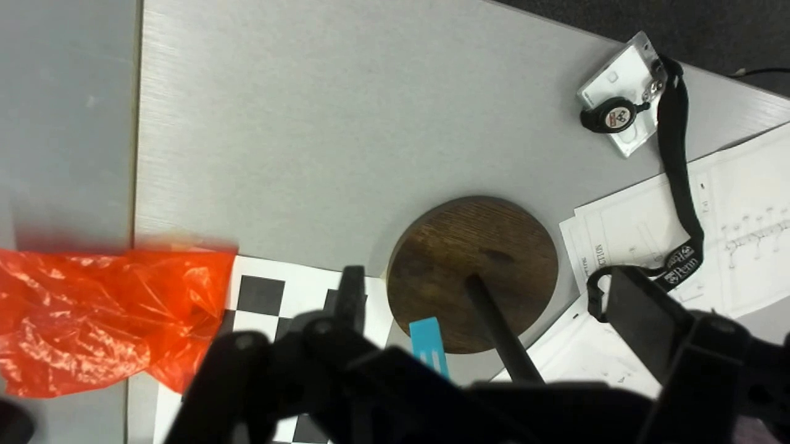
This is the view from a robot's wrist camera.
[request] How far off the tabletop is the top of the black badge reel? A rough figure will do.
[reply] ~28 mm
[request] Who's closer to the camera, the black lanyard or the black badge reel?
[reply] the black badge reel
